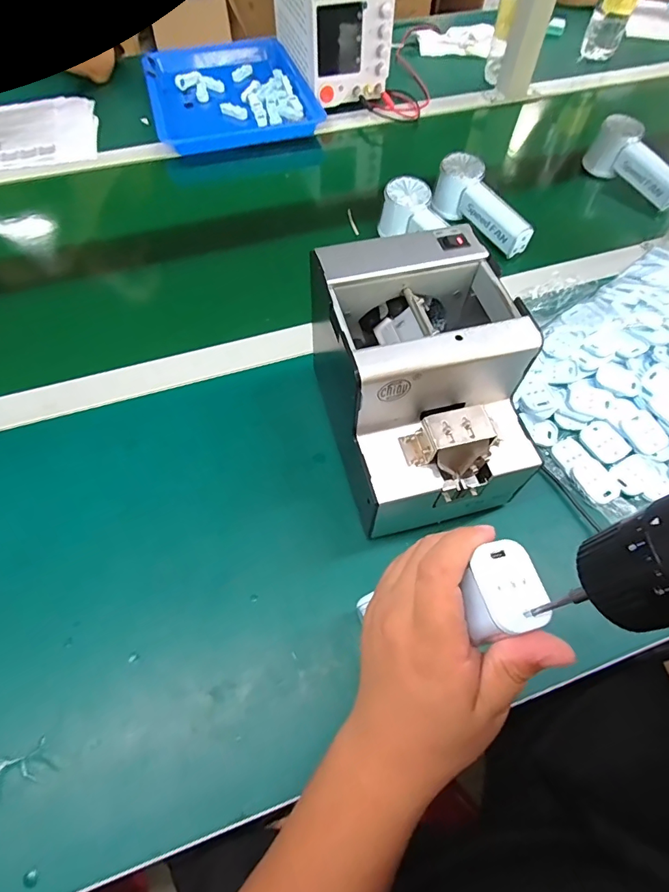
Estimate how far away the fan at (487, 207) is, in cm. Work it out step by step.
Edge pixels: (438, 172), (533, 232)
Real span ≈ 13.9 cm
Span in the image = √((533 - 438)² + (232 - 172)²) = 112 px
Focal length ≈ 440 px
Distance = focal length · real span / span in the image = 440 · 13.9 / 112 = 54.6 cm
